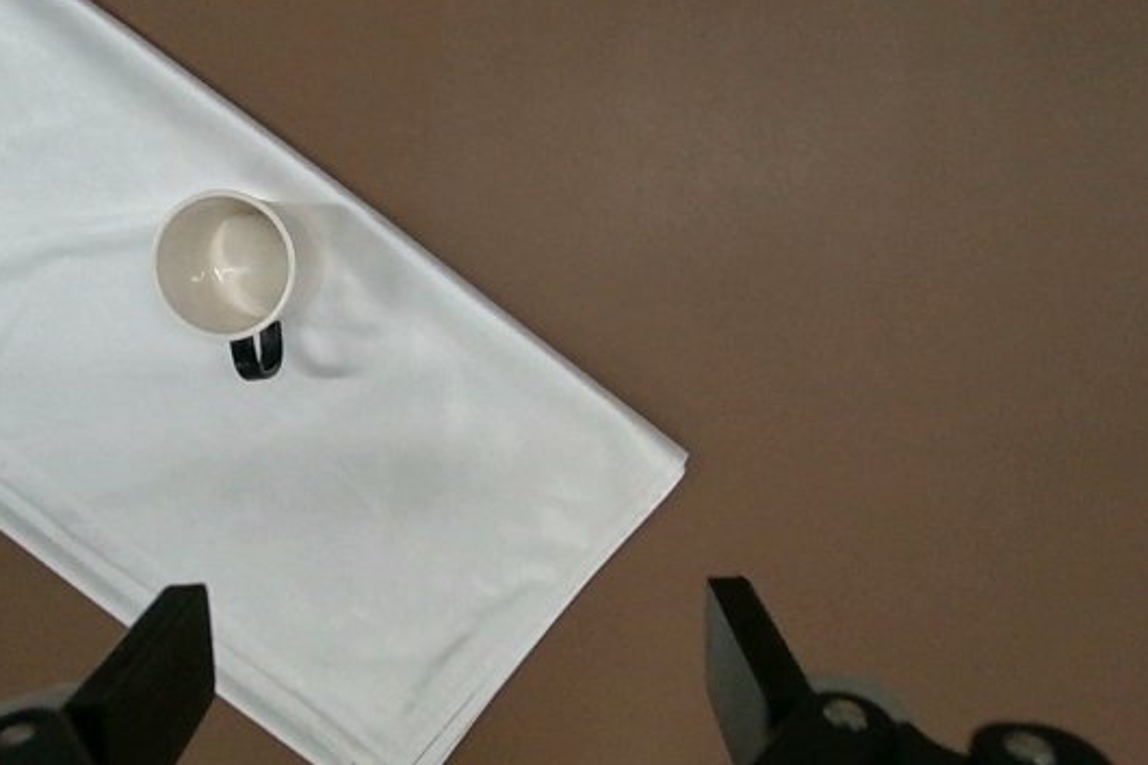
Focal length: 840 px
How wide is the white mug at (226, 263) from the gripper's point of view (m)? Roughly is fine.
About 0.08 metres
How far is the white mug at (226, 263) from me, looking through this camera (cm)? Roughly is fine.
About 48 centimetres
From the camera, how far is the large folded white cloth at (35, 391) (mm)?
About 504 millimetres
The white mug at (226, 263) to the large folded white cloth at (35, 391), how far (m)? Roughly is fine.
About 0.15 metres
